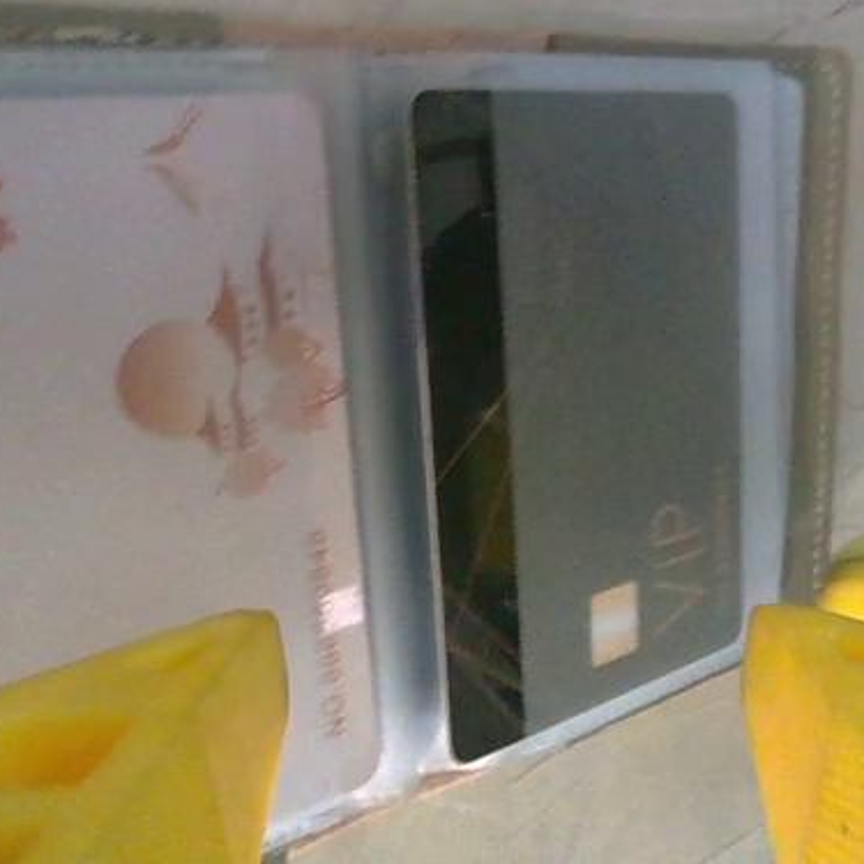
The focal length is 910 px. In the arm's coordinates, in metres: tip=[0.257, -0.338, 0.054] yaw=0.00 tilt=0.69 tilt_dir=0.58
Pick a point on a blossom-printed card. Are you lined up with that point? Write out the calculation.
Blossom-printed card: at (65, 432)
Going straight down, the gripper lands at: (400, 580)
Offset right in the image ≈ -0.037 m
Offset up in the image ≈ 0.023 m
Image right, in the arm's axes = (cos(yaw), sin(yaw)) = (cos(0.00), sin(0.00)) = (1.000, 0.000)
Image up, in the arm's axes = (-sin(yaw), cos(yaw)) = (0.000, 1.000)
Move = offset right × image right + offset up × image up = -0.037 × (1.000, 0.000) + 0.023 × (0.000, 1.000) = (-0.037, 0.023) m
Target = tip + move = (0.257, -0.338) + (-0.037, 0.023) = (0.220, -0.315) m
Length of the move = √((-0.037)² + 0.023²) = 0.044 m
Lined up (within 0.02 m)? 0.044 ≥ 0.02, so no
